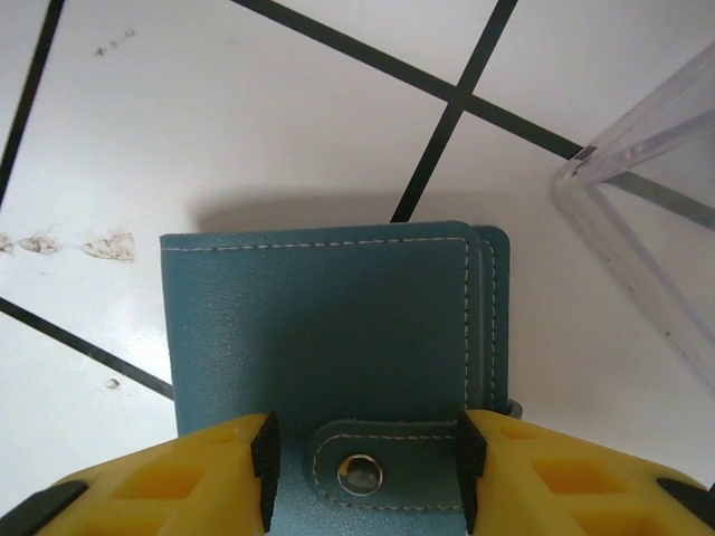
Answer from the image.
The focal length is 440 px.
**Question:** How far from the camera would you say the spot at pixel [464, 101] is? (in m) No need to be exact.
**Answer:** 0.10 m

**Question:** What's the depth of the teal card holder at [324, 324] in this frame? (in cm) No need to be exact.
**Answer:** 9 cm

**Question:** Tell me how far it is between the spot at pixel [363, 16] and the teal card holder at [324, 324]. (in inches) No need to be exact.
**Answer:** 3 in

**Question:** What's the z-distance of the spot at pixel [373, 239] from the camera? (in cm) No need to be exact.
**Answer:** 9 cm

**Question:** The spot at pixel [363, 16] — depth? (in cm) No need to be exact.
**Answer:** 10 cm

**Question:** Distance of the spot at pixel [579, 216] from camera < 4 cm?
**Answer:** No

